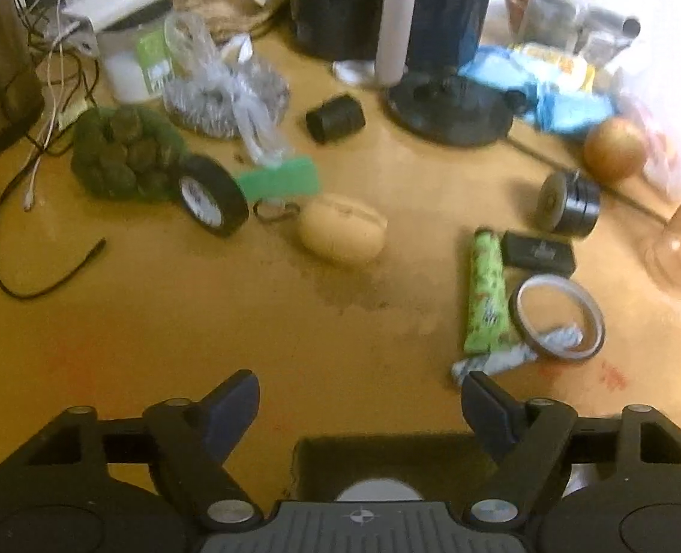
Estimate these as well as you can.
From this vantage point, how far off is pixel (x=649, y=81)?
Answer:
approximately 381 millimeters
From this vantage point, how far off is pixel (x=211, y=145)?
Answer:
approximately 406 millimeters
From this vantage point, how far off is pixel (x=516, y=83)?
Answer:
approximately 472 millimeters
